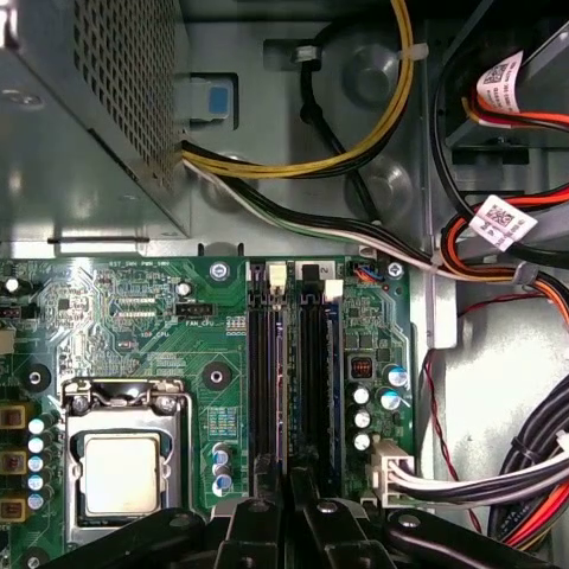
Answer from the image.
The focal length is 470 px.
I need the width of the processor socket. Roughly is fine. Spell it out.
three centimetres
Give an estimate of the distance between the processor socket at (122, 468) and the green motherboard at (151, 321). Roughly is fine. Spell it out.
six centimetres
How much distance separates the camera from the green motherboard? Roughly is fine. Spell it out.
nineteen centimetres
